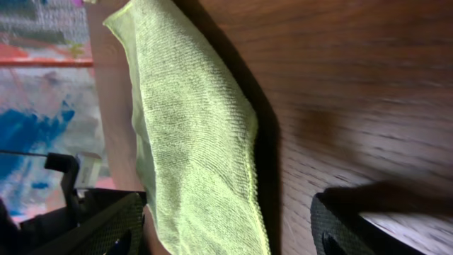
- Determine if the end effector, advanced 40 mm along its pointing direction, would still be short of the green cloth at pixel (194, 117). Reply YES or NO.
= YES
- Lining up with the green cloth at pixel (194, 117) — what's the left/right and up/down move for the gripper (mm)? No need to be exact. Count right and down as positive.
= [-21, -11]
